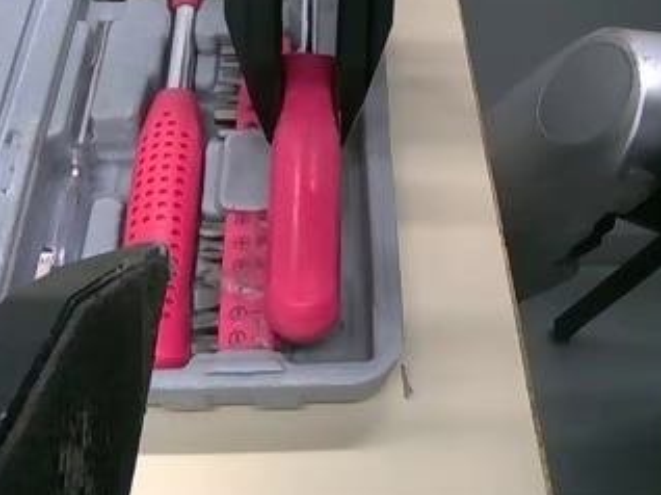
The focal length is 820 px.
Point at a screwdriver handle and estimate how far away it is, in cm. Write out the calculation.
Position in the image: (304, 209)
Edges: (271, 197), (341, 199)
Span in pixels = sqrt((341 - 271)^2 + (199 - 197)^2) = 70 px
True span: about 2.0 cm
Depth = focal length * true span / span in pixels = 820 * 2.0 / 70 = 23.4 cm
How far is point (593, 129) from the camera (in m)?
0.388
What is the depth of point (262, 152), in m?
0.256
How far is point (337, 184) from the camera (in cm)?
23.8
